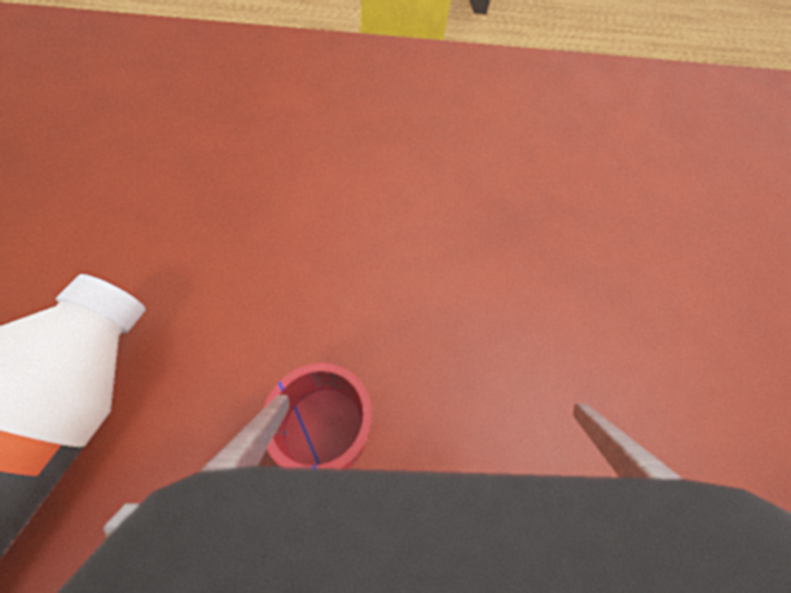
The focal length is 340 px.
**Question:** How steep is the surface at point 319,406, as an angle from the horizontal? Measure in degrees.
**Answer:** 0°.

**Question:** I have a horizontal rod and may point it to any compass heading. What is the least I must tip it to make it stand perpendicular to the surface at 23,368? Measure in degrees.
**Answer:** 48°.

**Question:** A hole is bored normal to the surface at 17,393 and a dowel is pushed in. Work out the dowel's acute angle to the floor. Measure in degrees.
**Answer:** 50°.

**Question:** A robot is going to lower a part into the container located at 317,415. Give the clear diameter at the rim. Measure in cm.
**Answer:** 3.7 cm.

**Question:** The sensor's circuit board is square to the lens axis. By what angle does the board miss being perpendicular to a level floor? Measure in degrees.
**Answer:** 59°.

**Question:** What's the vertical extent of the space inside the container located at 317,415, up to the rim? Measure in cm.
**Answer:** 3.1 cm.

